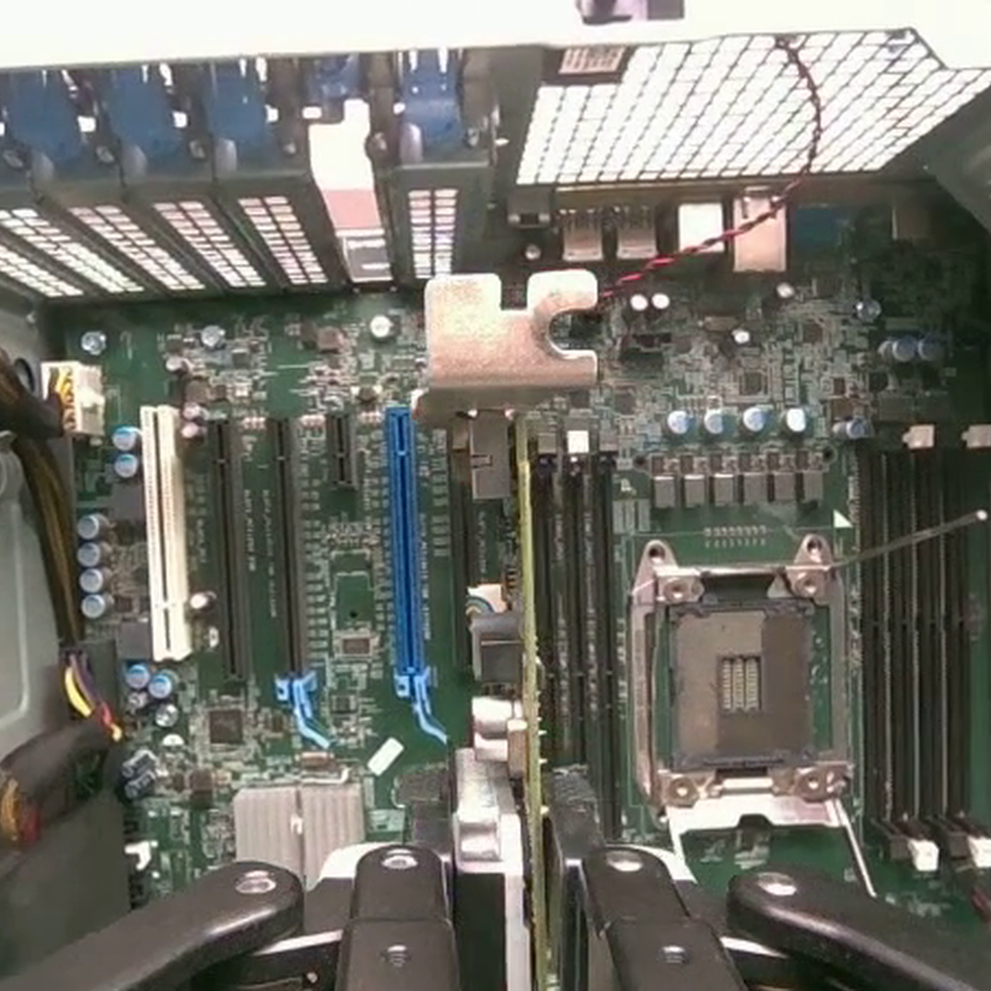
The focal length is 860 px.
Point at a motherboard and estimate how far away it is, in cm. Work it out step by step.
Position in the image: (327, 585)
Endpoints: (82, 564), (985, 564)
Size in the image = 985 − 82 = 903 px
Physical size ≈ 31.7 cm
Depth = focal length × physical size / size in the image = 860 × 31.7 / 903 = 30.2 cm
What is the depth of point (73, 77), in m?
0.18
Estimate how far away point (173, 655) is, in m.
0.29
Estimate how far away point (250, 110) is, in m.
0.18
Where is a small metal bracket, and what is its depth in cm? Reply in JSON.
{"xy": [493, 359], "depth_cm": 12.0}
